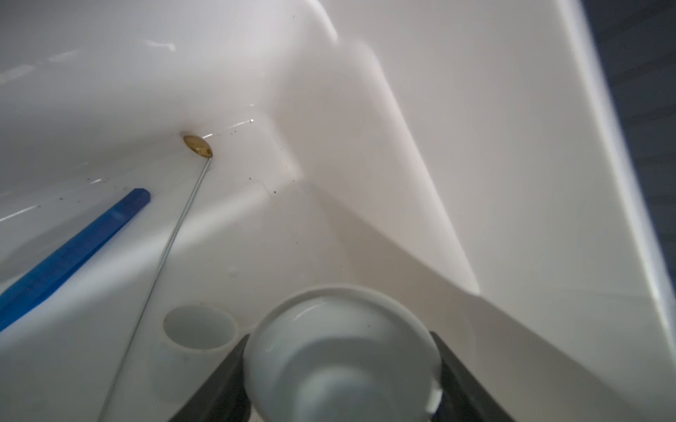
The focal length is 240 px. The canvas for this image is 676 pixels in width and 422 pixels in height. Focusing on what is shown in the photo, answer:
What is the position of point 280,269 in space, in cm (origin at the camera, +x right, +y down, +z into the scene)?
(-4.7, 4.4, 19.1)

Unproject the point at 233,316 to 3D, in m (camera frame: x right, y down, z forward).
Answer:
(-0.077, 0.073, 0.175)

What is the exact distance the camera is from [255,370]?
0.250 ft

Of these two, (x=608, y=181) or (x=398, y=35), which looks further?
(x=398, y=35)

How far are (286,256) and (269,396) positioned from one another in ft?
0.396

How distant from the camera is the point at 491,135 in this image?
0.080m

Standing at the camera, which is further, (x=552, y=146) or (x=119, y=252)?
(x=119, y=252)

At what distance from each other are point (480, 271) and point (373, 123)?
0.270ft

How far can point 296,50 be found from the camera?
0.121 metres

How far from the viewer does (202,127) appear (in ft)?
0.536

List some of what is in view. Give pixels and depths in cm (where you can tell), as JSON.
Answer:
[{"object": "blue tweezers", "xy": [73, 251], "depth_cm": 13.5}, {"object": "small white dish", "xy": [340, 351]}, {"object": "thin rod", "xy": [171, 237], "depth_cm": 16.1}]

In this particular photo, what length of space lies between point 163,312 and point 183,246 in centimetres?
4.1

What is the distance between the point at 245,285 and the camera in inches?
7.05

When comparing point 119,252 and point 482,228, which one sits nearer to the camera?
point 482,228

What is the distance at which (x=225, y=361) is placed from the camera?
77 mm

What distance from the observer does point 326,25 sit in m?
0.107

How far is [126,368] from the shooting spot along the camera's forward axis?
0.148m

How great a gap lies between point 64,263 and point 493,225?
0.220 m
